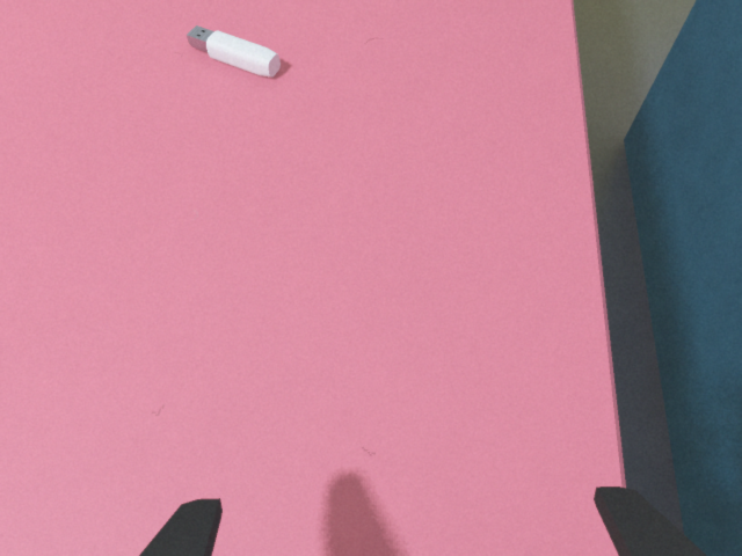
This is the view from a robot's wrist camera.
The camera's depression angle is 59 deg.
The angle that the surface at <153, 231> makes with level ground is 0 deg.
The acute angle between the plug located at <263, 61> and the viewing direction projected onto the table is 62 deg.
